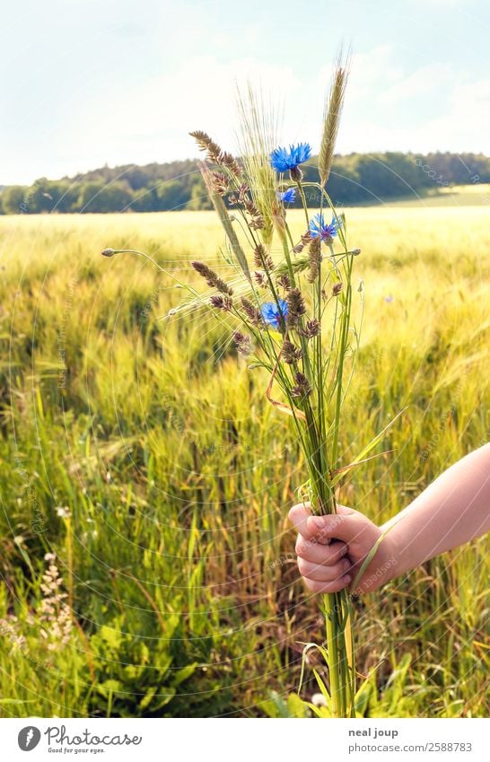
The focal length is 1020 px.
The width of the dried flower head near (216,153) is 11 mm.
Taking its longest dimension, the bouquet of wildflowers measures about 470 mm.
The bouquet of wildflowers sits 698 mm from the camera.
